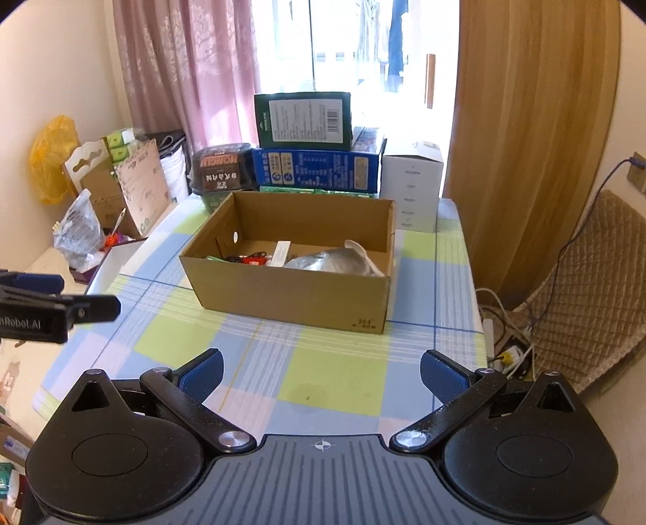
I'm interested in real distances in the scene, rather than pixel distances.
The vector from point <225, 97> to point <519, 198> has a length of 1.525 m.
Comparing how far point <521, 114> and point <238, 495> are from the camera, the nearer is point <238, 495>.
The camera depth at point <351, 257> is 0.547 m.
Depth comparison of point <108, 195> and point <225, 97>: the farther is point <225, 97>.
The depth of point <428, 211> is 0.629 m.
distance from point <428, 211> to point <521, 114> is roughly 0.383 m
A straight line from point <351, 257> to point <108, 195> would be 1.204 m long.
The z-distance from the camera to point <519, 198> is 0.717 m.
